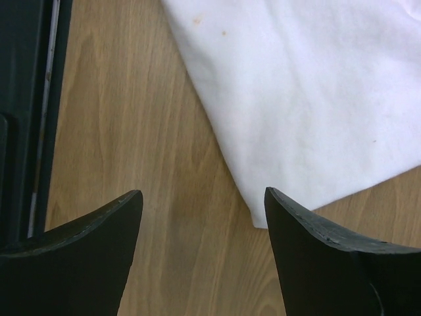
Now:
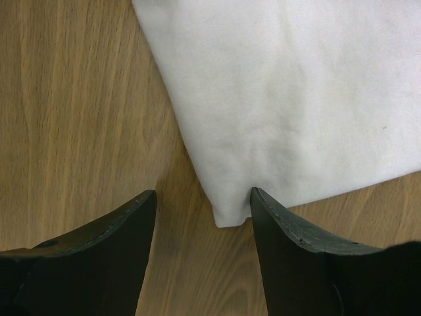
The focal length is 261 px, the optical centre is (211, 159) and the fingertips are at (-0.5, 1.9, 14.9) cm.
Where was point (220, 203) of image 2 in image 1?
[255, 207]
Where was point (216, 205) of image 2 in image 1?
[252, 209]
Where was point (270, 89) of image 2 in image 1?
[288, 119]
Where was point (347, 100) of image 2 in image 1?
[345, 123]
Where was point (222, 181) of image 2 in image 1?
[256, 189]
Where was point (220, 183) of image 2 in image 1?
[254, 191]
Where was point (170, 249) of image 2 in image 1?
[216, 248]
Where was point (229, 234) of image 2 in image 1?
[262, 233]
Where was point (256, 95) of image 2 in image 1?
[278, 124]
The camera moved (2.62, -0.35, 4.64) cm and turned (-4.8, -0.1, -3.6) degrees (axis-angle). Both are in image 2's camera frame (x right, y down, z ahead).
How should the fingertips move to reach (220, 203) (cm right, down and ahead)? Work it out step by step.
In image 1: (255, 207)
Lens distortion: small
Corrected for the turn = (255, 207) rotated by (4.8, 0.1, 3.6) degrees = (253, 187)
Shift in x = 253 - 220 = 33 px
Pixels from centre = 253 - 211 = 42 px
Depth = (focal length * move right - pixels from centre * move ahead) / shift = (261 * 2.62 - 42 * 4.64) / 33 = (683.82 - 194.88) / 33 = 488.94 / 33 = 14.8 cm
Right of the camera = (x - centre x) * depth / focal length = (220 - 211) * 14.8 / 261 = 0.5 cm
Down from the camera = (y - centre y) * depth / focal length = (203 - 159) * 14.8 / 261 = 2.5 cm
Offset = (right, down, depth) - fingertips = (0.5, 2.5, 14.8) - (-0.5, 1.9, 14.9) = (1.0, 0.6, -0.1) cm
If I closed now, would that point be between the fingertips? yes
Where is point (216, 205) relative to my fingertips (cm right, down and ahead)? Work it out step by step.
In image 1: (252, 209)
Lens distortion: small
Corrected for the turn = (252, 209) rotated by (4.8, 0.1, 3.6) degrees = (249, 189)
Shift in x = 249 - 216 = 33 px
Pixels from centre = 249 - 211 = 38 px
Depth = (focal length * move right - pixels from centre * move ahead) / shift = (261 * 2.62 - 38 * 4.64) / 33 = (683.82 - 176.32) / 33 = 507.5 / 33 = 15.4 cm
Right of the camera = (x - centre x) * depth / focal length = (216 - 211) * 15.4 / 261 = 0.3 cm
Down from the camera = (y - centre y) * depth / focal length = (205 - 159) * 15.4 / 261 = 2.7 cm
Offset = (right, down, depth) - fingertips = (0.3, 2.7, 15.4) - (-0.5, 1.9, 14.9) = (0.8, 0.8, 0.5) cm
If I closed now, would that point be between the fingertips? yes
